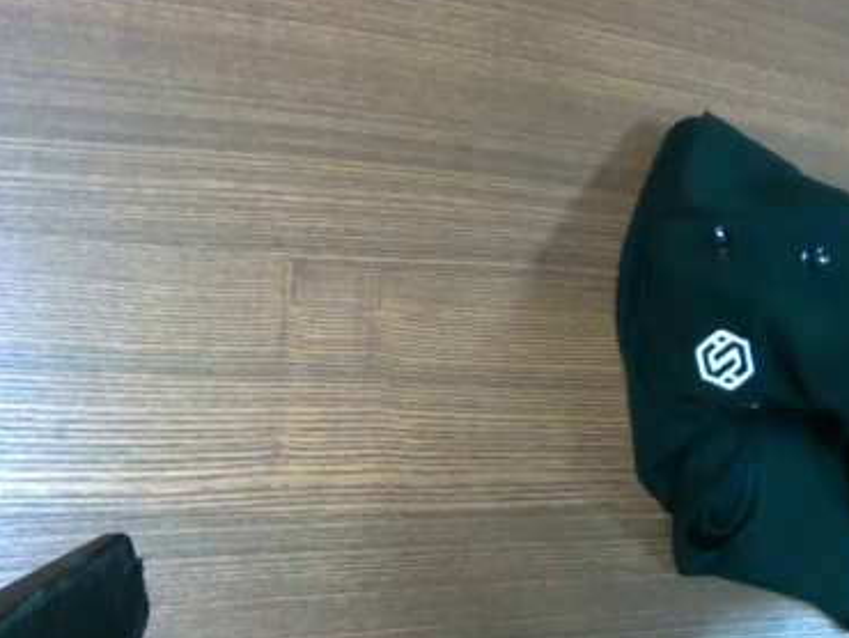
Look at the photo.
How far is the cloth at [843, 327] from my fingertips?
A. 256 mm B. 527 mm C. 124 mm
A
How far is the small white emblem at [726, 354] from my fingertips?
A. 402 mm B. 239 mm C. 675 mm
B
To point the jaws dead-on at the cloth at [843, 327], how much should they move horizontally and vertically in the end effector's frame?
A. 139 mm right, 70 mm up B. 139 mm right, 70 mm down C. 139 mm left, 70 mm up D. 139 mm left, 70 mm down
B
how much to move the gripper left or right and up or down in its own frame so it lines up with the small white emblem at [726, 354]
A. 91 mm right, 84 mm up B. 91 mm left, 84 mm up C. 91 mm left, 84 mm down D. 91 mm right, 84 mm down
D
